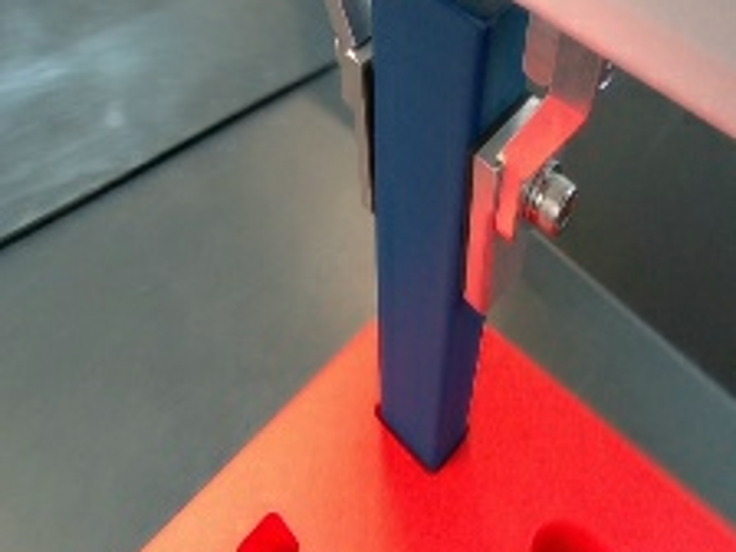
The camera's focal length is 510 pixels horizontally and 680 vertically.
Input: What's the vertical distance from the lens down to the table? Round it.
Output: 0.22 meters
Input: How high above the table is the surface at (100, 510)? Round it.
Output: 0.00 meters
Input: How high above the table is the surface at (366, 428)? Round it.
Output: 0.05 meters
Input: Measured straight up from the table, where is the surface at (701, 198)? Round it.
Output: 0.06 meters
